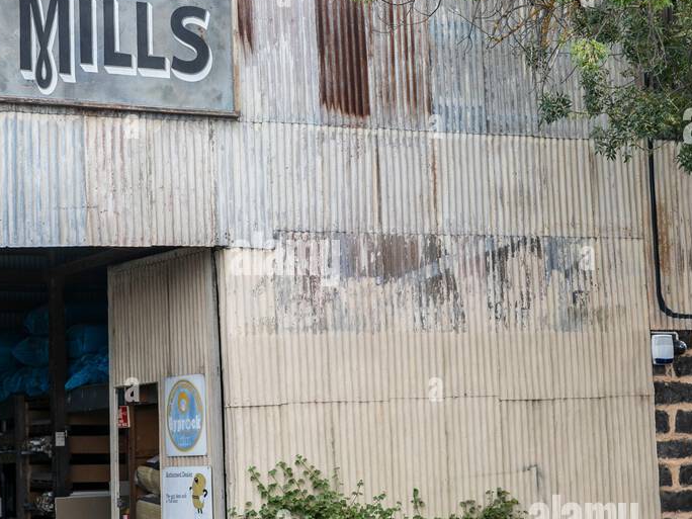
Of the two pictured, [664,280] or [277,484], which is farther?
[664,280]

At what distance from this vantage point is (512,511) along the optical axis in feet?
49.4

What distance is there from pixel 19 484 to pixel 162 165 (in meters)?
6.19

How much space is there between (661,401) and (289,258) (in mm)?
4817

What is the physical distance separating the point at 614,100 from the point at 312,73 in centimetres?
339

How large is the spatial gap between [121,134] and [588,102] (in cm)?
486

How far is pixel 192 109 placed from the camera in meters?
14.1

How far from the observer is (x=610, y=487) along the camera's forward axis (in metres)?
15.9

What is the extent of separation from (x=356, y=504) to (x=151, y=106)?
4346 millimetres

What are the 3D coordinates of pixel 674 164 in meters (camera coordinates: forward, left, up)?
(16.95, -3.76, 1.09)

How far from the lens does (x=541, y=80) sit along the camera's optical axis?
1603 centimetres

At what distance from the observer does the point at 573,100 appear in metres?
16.3

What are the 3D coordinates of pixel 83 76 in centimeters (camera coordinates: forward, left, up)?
(1361, 245, 171)

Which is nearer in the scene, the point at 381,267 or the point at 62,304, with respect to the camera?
the point at 381,267

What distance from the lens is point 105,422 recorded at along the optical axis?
17.7 metres

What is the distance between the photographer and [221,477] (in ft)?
45.7

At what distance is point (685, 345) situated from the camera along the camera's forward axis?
16.5 metres

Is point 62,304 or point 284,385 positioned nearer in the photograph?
point 284,385

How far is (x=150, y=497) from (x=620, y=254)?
19.1 feet

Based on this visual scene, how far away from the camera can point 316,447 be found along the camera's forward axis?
46.7 ft

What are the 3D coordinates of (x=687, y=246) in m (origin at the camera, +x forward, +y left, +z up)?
(16.83, -3.89, 0.15)
